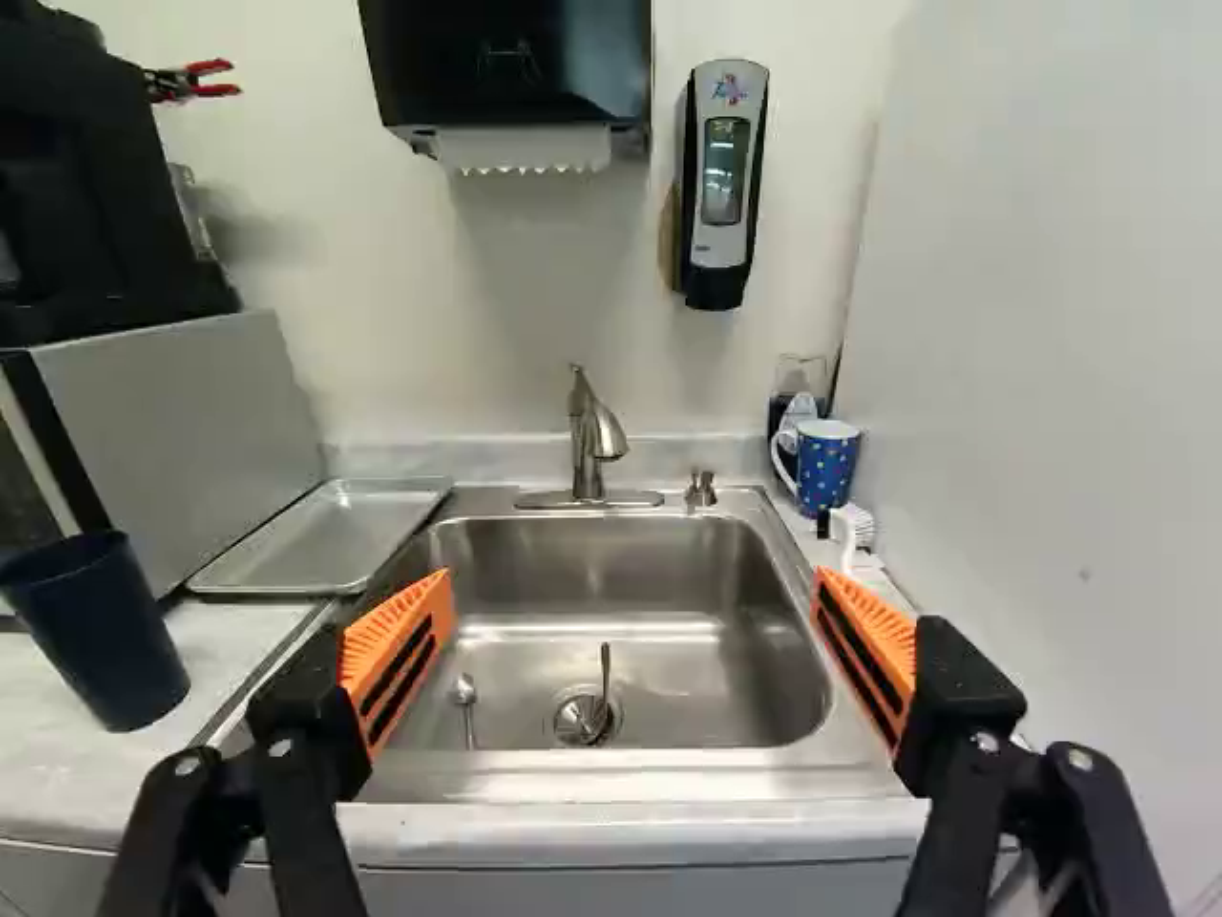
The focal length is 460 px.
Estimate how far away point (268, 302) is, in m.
0.762
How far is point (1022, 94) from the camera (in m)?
0.380
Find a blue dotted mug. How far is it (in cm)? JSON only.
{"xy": [821, 469], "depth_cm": 68.2}
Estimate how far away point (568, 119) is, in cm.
49.0
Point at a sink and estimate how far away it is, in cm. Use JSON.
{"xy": [611, 784], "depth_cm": 36.4}
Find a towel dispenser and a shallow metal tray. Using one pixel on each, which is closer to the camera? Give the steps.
Towel dispenser: at (510, 65), depth ≈ 46.2 cm
Shallow metal tray: at (321, 537), depth ≈ 69.4 cm
Compare the depths: 46.2 < 69.4
Answer: towel dispenser
